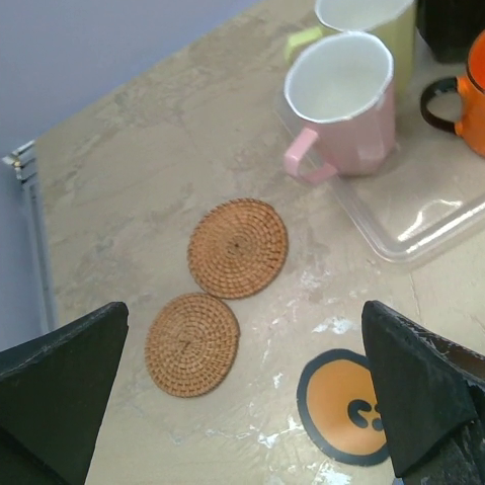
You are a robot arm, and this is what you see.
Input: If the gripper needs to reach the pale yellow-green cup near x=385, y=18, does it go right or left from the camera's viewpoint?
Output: right
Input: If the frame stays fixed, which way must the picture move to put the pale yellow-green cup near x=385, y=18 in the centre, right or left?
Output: left
